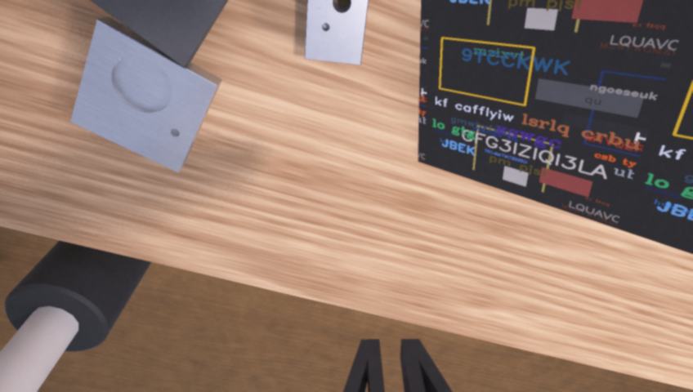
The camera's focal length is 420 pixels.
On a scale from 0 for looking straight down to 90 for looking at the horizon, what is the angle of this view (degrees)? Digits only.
32
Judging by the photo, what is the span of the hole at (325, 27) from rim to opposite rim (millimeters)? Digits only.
5
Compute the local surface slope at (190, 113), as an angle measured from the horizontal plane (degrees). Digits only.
0
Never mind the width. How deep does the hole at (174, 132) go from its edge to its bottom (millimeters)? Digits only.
4
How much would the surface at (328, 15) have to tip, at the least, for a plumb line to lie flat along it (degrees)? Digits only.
90
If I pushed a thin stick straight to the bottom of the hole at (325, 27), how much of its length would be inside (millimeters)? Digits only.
8
